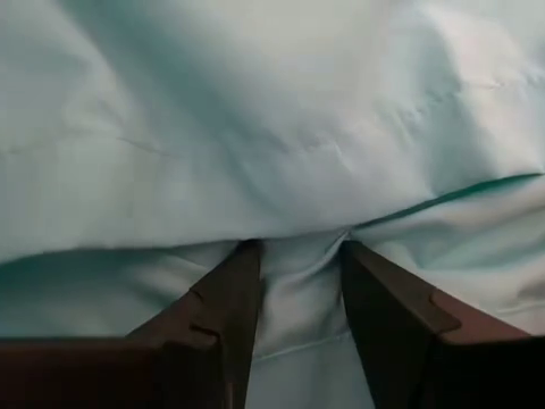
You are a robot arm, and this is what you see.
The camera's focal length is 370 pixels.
Prompt: Which object lies further away from the lens, the teal cloth at [296, 284] or point [189, 382]?
[A] point [189, 382] [B] the teal cloth at [296, 284]
Response: [B] the teal cloth at [296, 284]

Prompt: How far would I have to move to get from the teal cloth at [296, 284] to point [244, 378] in a straight line?
[A] 0.03 m [B] 0.07 m
Response: [A] 0.03 m

Prompt: Calculate the distance from point [475, 281] to point [134, 74].
[A] 0.26 m [B] 0.12 m
Response: [B] 0.12 m

Prompt: Let me know the depth of point [475, 281].
[A] 0.06 m [B] 0.12 m
Response: [B] 0.12 m

Prompt: Which of point [505, 265] and point [404, 293] is at the greater distance from the camera?
[A] point [404, 293] [B] point [505, 265]
Response: [B] point [505, 265]

Prompt: what is distance of point [134, 74] to the camera
[A] 0.17 m [B] 0.10 m [C] 0.30 m
Response: [B] 0.10 m

Prompt: Tell me the distance from the viewpoint to point [154, 96].
[A] 0.17 m [B] 0.10 m
Response: [B] 0.10 m

Prompt: What depth does the camera see point [244, 378] at?
[A] 0.13 m [B] 0.19 m [C] 0.06 m [D] 0.09 m
Response: [D] 0.09 m

